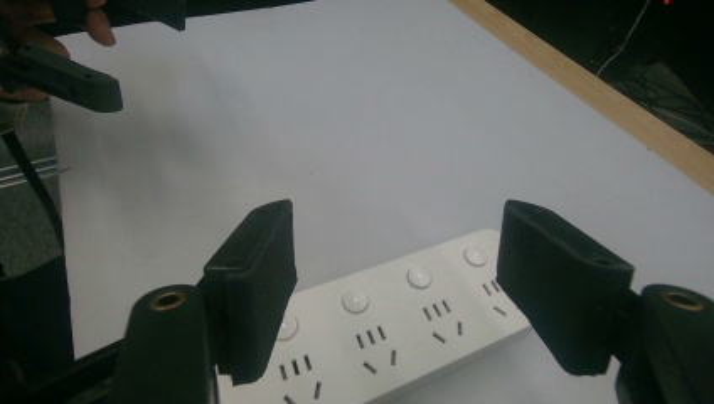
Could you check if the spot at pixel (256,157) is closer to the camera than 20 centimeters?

No.

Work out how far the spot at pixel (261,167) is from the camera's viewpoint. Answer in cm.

31 centimeters.

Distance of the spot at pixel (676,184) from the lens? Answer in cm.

34 centimeters.

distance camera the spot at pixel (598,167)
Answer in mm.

350 millimeters.

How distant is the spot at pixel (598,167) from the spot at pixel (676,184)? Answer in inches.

3 inches.

